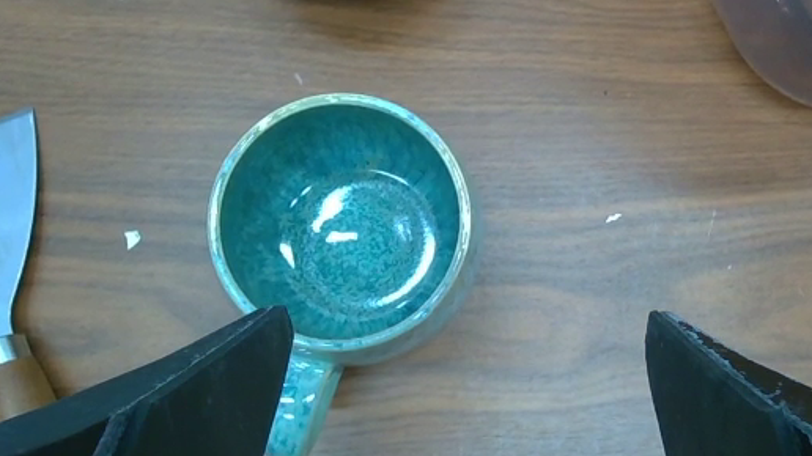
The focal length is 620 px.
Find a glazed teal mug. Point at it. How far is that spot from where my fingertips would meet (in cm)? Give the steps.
Where the fingertips would meet: pixel (465, 326), depth ~ 14.8 cm
Glazed teal mug: pixel (343, 220), depth ~ 28.7 cm
Ahead = object depth - fingertip depth = 28.7 - 14.8 = 13.9 cm
Right of the fingertips ~ -6.5 cm
Down from the fingertips ~ -2.6 cm
Total distance = sqrt(ahead**2 + right**2 + down**2) = sqrt(13.9**2 + (-6.5)**2 + (-2.6)**2) = 15.6 cm
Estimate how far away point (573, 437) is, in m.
0.297
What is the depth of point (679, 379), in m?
0.124
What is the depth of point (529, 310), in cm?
30.3
